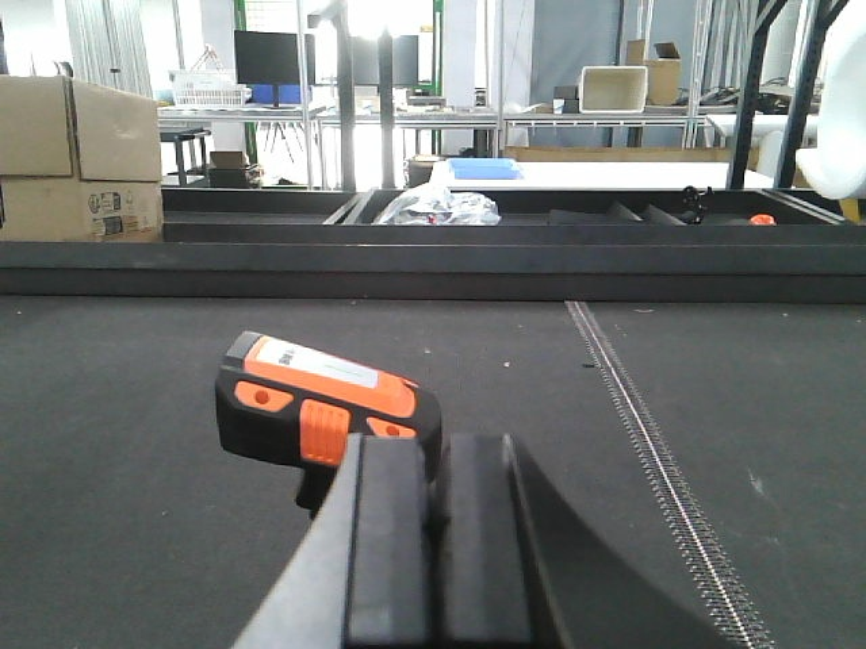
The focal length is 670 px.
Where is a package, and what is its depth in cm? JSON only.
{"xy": [428, 203], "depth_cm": 167.6}
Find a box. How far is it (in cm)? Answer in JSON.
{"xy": [79, 142], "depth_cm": 92.8}
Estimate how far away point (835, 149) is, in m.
1.47
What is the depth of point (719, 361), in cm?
74.4
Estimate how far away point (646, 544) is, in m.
0.47
